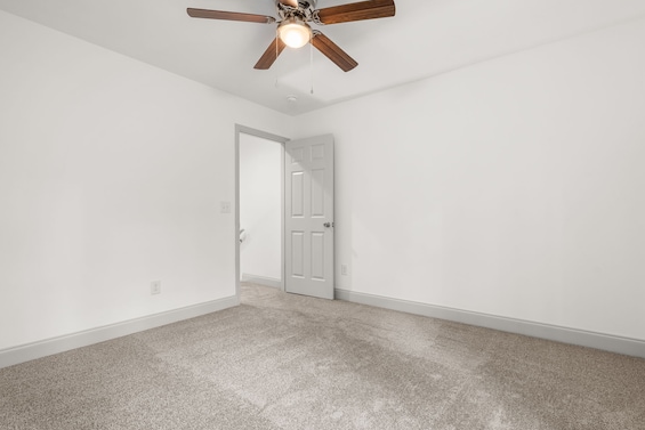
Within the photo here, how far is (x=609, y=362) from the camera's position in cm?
210

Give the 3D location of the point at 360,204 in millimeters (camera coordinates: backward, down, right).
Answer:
(-3806, -126, 488)

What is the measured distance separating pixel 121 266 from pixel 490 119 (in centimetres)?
376

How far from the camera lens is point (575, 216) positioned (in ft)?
7.99

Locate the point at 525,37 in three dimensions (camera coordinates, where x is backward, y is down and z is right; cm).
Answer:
(-249, -149, 171)

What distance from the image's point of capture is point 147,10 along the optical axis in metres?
2.29

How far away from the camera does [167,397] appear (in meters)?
1.76

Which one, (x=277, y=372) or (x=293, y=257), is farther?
(x=293, y=257)

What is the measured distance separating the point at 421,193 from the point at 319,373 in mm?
2171

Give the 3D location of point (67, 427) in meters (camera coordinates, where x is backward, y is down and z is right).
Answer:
(-1.50, 1.07, -1.27)

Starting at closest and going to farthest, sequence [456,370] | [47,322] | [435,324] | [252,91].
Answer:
1. [456,370]
2. [47,322]
3. [435,324]
4. [252,91]

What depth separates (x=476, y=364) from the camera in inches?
82.9

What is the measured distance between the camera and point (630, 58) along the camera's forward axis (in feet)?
7.41

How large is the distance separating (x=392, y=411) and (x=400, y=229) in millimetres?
2147

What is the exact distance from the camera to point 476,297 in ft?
9.57

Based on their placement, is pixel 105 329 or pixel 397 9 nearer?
pixel 397 9

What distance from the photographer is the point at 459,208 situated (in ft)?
9.98

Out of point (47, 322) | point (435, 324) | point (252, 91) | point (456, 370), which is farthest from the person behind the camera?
point (252, 91)

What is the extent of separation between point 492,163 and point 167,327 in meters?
3.57

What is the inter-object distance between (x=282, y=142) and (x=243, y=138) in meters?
1.25

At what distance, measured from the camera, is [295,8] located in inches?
75.2

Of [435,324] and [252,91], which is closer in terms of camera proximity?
[435,324]

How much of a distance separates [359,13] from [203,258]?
284cm
